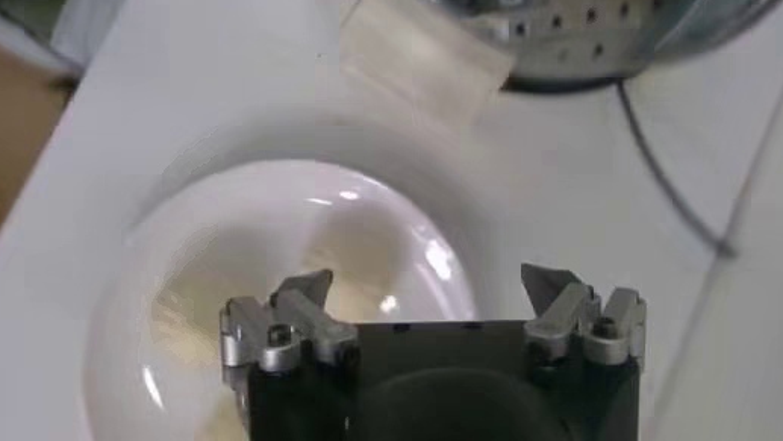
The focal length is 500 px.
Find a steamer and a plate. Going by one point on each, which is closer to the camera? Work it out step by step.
Steamer: pixel (535, 21), depth ~ 31.1 cm
Plate: pixel (184, 262), depth ~ 40.4 cm
Depths: 31.1 < 40.4
Answer: steamer
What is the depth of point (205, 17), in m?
0.421
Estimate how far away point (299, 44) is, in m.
0.434
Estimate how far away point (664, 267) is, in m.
0.493
